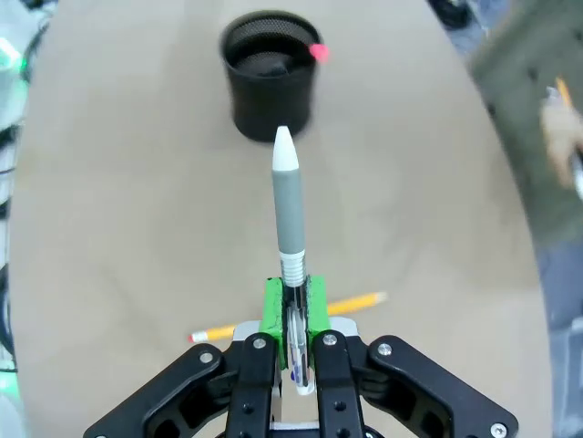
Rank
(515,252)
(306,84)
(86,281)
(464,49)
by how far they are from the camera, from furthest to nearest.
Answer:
(464,49), (515,252), (86,281), (306,84)

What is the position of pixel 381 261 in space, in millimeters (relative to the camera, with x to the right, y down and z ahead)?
(82, 32, 295)

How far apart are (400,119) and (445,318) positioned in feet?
0.692

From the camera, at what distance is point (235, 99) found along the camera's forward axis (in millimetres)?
274

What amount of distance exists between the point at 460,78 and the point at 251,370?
420 millimetres

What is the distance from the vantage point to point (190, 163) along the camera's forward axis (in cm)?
30.7

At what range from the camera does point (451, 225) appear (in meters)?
0.308

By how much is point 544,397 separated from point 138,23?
695 millimetres

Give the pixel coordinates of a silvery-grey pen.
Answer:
[287,195]

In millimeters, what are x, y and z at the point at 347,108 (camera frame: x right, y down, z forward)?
(59, -125, 332)

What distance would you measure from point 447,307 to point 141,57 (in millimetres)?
440

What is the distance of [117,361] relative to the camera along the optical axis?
0.256 meters

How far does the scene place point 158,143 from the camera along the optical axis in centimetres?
31.0

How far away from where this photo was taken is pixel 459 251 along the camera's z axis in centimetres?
30.2

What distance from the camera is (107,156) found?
0.995 ft

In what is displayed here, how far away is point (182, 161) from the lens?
307mm

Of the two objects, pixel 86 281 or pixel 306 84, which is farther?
pixel 86 281

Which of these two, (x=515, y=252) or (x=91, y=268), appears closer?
(x=91, y=268)
